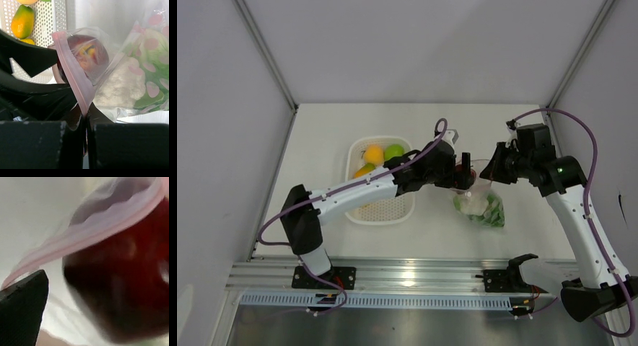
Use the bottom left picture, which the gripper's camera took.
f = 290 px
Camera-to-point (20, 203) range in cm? ~31.7 centimetres
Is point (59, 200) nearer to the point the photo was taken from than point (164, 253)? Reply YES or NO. NO
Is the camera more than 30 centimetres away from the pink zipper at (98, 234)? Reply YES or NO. NO
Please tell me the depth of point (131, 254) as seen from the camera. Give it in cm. ~12.1 centimetres
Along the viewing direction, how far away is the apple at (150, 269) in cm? ~11.9 centimetres
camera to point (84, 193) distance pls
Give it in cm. ~33.5 centimetres
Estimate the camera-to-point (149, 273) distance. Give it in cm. ~12.0 centimetres
